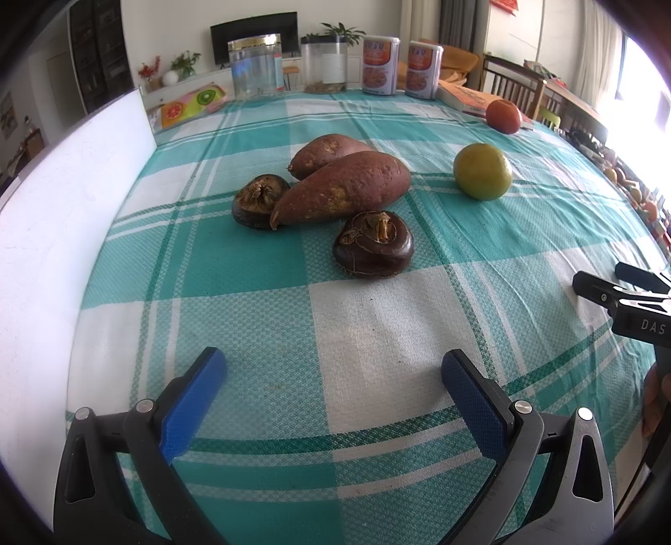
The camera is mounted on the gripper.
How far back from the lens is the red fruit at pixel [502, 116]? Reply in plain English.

The z-distance from the camera to the red fruit at pixel [502, 116] is 29.3 centimeters.

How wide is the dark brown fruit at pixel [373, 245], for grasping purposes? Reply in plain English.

The real-world width of the dark brown fruit at pixel [373, 245] is close to 4.2 centimeters.

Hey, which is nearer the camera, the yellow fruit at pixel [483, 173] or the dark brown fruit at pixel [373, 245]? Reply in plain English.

In the comparison between the yellow fruit at pixel [483, 173] and the dark brown fruit at pixel [373, 245], the closer to the camera is the dark brown fruit.

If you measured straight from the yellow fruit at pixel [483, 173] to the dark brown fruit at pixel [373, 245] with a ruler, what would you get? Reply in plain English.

As the crow flies, the yellow fruit at pixel [483, 173] to the dark brown fruit at pixel [373, 245] is 11.7 centimeters.

